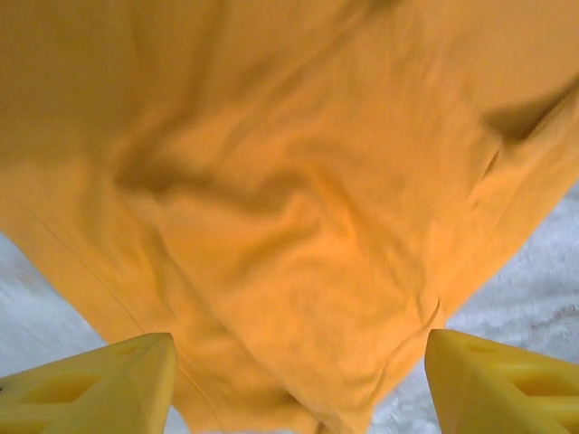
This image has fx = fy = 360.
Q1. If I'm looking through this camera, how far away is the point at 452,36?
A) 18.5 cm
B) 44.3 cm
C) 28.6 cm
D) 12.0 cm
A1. A) 18.5 cm

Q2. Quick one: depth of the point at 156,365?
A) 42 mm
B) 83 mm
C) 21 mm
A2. B) 83 mm

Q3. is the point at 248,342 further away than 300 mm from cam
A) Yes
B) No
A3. B) No

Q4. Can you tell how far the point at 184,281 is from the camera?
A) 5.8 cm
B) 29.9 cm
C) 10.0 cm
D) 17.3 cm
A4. D) 17.3 cm

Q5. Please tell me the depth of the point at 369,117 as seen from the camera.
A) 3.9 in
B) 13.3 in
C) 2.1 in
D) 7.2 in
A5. D) 7.2 in

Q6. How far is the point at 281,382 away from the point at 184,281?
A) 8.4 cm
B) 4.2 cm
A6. A) 8.4 cm

